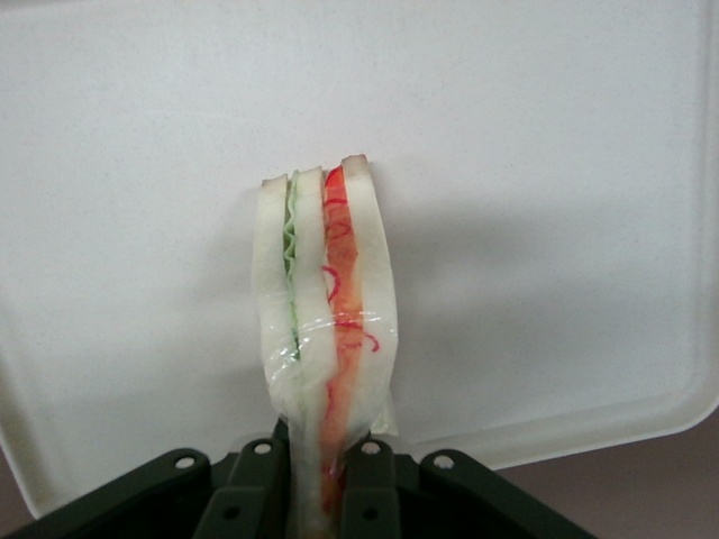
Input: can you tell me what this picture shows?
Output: a black gripper is holding a plastic-wrapped sandwich with green and reddish-orange fillings over a white tray.
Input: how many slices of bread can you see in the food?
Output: three slices
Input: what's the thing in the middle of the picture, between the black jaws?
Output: a sandwich in clear plastic wrap
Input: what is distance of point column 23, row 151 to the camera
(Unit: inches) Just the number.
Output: 7.5
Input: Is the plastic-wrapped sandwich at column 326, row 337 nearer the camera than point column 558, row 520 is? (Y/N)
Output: N
